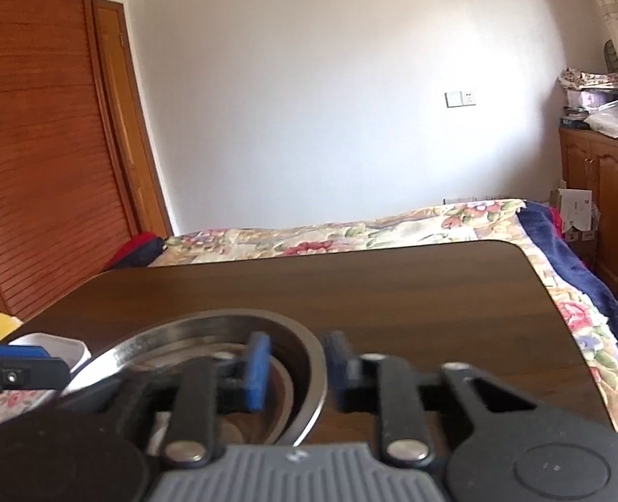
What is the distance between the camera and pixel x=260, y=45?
About 6.5 feet.
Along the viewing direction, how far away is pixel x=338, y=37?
About 6.2 feet.
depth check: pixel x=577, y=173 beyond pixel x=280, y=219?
No.
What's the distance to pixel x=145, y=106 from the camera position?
About 7.5 feet.
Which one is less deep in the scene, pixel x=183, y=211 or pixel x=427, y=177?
Pixel x=427, y=177.
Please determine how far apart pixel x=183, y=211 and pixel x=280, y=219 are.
About 2.3 feet.
